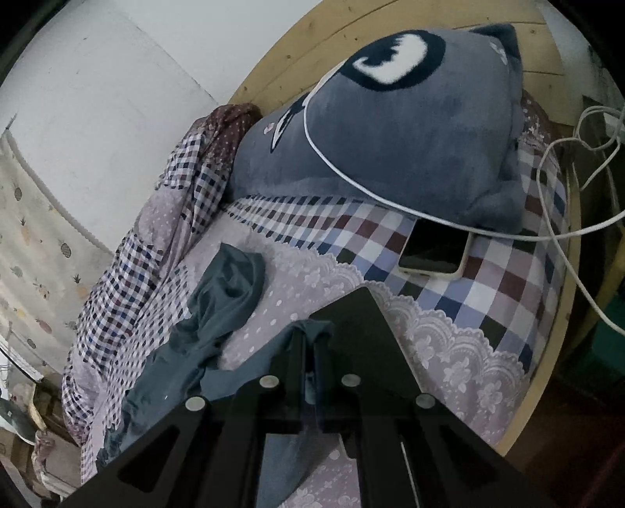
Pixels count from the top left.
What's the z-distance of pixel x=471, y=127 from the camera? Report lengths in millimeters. About 132 mm from the camera.
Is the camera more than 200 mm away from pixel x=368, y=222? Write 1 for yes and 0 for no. 1
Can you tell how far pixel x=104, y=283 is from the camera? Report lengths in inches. Depth: 29.4 in.
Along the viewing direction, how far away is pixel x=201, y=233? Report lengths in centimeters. Its depth is about 84.8 cm.
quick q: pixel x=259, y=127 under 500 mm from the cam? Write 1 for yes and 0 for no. 0
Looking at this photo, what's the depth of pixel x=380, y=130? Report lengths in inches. The depth is 8.0 in.
